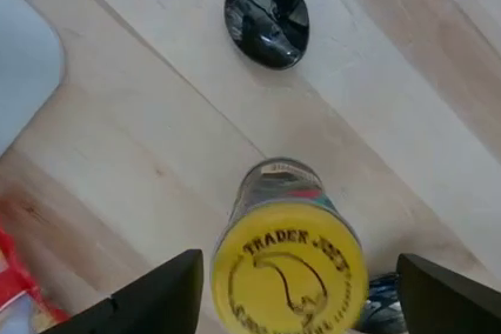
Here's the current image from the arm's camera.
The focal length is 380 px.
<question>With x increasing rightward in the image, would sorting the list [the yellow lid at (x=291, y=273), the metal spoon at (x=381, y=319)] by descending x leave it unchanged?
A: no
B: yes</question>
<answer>A: no</answer>
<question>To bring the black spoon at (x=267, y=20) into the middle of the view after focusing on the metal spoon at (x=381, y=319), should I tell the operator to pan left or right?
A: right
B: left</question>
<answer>B: left</answer>
